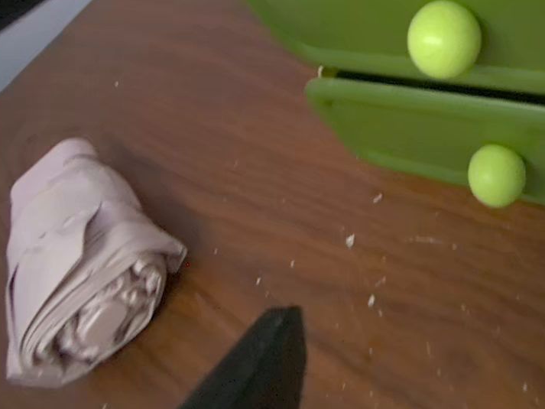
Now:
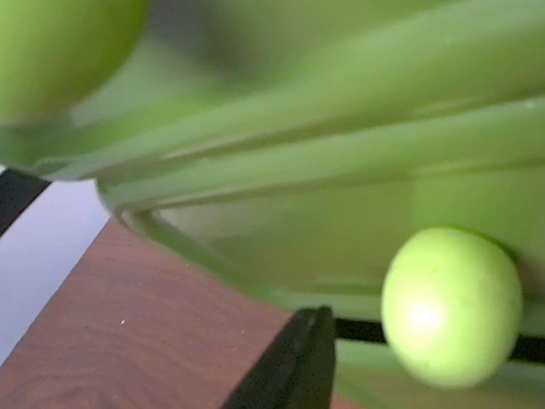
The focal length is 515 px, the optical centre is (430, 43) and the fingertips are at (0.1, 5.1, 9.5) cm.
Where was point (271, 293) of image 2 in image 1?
[303, 49]
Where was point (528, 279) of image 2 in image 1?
[484, 40]
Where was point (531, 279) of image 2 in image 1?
[486, 41]
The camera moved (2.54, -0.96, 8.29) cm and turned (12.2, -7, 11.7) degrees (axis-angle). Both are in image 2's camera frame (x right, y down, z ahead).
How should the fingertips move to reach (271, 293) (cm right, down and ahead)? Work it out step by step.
Same point in image 1: (303, 49)
Lens distortion: small, but non-square pixels can throw off triangulation
Depth ≈ 13.6 cm
Right of the camera ≈ -4.2 cm
Down from the camera ≈ 6.2 cm
Offset = (right, down, depth) − fingertips = (-4.2, 6.2, 13.6) − (0.1, 5.1, 9.5) = (-4.3, 1.1, 4.1) cm
Is that point where the fingertips would close? no
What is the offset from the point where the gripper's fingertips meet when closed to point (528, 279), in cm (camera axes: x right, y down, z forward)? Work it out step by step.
Same point in image 1: (484, 40)
Lens distortion: small, but non-square pixels can throw off triangulation
Depth ≈ 8.9 cm
Right of the camera ≈ 1.7 cm
Down from the camera ≈ 3.8 cm
Offset = (right, down, depth) − fingertips = (1.7, 3.8, 8.9) − (0.1, 5.1, 9.5) = (1.6, -1.3, -0.6) cm
Is that point where the fingertips would close? maybe
